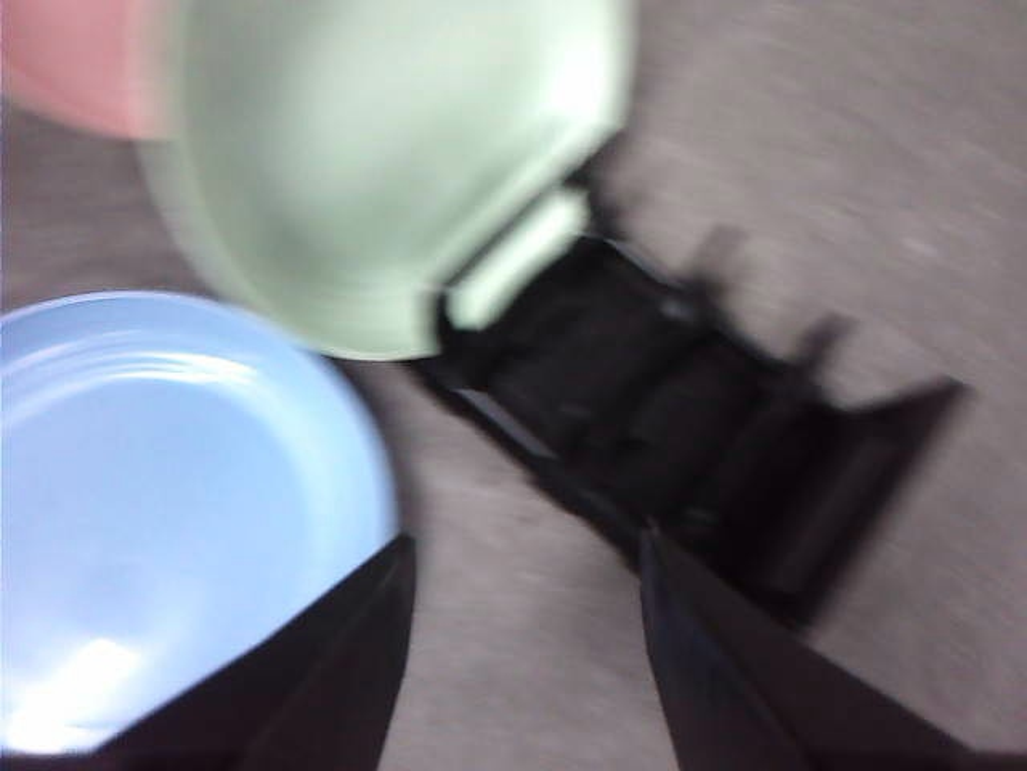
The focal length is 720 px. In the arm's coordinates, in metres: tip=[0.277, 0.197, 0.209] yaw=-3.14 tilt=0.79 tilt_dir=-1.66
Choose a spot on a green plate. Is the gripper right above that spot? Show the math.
Green plate: at (361, 143)
Spot straight below the gripper: (476, 641)
Gap right in the image ~ -0.055 m
Gap up in the image ~ 0.169 m
Image right, in the arm's axes = (cos(yaw), sin(yaw)) = (cos(-3.14), sin(-3.14)) = (-1.000, -0.002)
Image up, in the arm's axes = (-sin(yaw), cos(yaw)) = (0.002, -1.000)
Move = gap right * image right + gap up * image up = -0.055 * (-1.000, -0.002) + 0.169 * (0.002, -1.000) = (0.055, -0.169) m
Target = tip + move = (0.277, 0.197) + (0.055, -0.169) = (0.332, 0.028) m
Distance to move = sqrt(0.055**2 + (-0.169)**2) = 0.178 m
Lined up (within 0.02 m)? 0.178 >= 0.02, so no
